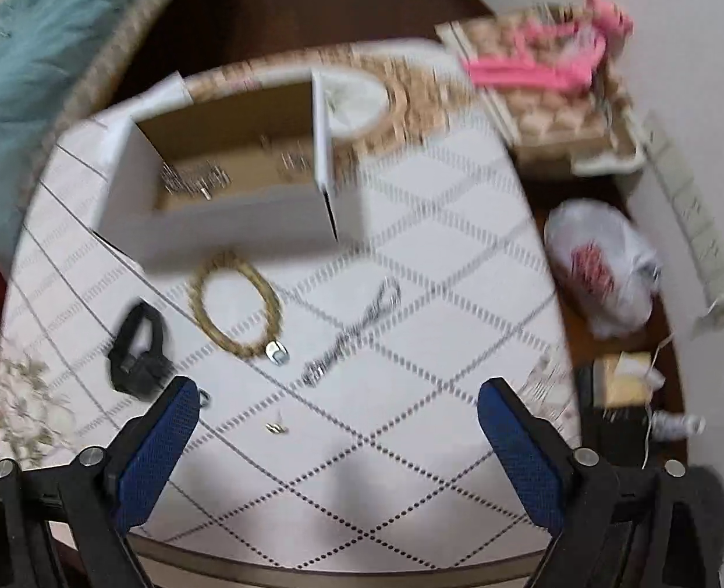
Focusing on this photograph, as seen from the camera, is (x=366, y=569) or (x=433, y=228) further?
(x=433, y=228)

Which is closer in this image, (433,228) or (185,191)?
(433,228)

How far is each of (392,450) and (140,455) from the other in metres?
0.180

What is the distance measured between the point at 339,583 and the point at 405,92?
16.84 inches

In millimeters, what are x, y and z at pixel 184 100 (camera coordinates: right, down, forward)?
(-150, -165, 248)

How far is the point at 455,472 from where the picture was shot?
0.211m

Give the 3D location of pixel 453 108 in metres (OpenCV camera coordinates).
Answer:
(0.092, -0.180, 0.311)

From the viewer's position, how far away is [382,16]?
1.083 meters

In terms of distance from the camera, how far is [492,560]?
187 millimetres

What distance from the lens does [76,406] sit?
0.232 meters

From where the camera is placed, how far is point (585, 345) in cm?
64.8

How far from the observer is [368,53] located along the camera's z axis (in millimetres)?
348

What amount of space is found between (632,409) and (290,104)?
807mm

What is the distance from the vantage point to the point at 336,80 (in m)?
0.333

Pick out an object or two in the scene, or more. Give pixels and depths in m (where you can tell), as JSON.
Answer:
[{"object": "gold bead necklace", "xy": [233, 305]}, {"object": "white-clothed table", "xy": [428, 246], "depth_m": 0.264}, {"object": "black watch band", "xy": [140, 351]}, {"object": "power strip", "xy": [690, 211]}, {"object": "silver chain", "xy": [352, 334]}, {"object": "open white box", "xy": [224, 188], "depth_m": 0.291}]

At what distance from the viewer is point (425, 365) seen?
236mm

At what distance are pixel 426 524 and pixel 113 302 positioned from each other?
0.306 m

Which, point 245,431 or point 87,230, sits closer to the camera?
point 245,431
